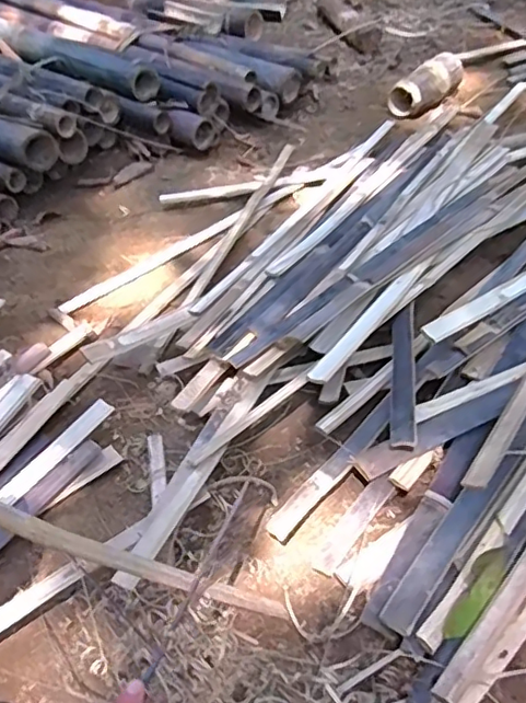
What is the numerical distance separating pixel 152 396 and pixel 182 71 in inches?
43.34

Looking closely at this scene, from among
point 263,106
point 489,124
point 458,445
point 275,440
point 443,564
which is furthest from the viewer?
point 263,106

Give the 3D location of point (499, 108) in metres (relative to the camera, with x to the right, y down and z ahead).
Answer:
(0.580, -0.593, 1.623)

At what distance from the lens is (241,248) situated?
1.32 meters

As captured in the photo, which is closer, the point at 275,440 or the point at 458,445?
the point at 458,445

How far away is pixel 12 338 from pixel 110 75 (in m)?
0.82

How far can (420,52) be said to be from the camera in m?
2.06

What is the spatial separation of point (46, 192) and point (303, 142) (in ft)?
2.19

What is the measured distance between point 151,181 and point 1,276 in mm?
442

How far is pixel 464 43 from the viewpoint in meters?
2.09

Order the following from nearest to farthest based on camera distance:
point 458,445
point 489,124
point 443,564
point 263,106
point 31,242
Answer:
point 443,564, point 458,445, point 31,242, point 489,124, point 263,106

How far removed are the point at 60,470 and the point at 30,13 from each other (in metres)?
1.88

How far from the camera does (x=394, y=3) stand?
2361mm

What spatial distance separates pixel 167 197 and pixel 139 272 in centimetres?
27.6

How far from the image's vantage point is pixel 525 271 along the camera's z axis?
3.616 feet

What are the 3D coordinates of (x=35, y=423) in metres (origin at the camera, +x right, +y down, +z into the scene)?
(-0.350, 0.110, 0.945)

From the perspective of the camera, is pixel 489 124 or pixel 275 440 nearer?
pixel 275 440

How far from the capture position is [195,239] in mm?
1372

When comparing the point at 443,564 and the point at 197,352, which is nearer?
the point at 443,564

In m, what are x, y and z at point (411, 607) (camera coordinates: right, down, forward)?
(0.159, 0.274, 0.663)

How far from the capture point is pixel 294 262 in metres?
1.14

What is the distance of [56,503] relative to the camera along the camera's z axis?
0.85 m

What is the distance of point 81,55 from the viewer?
5.601 ft
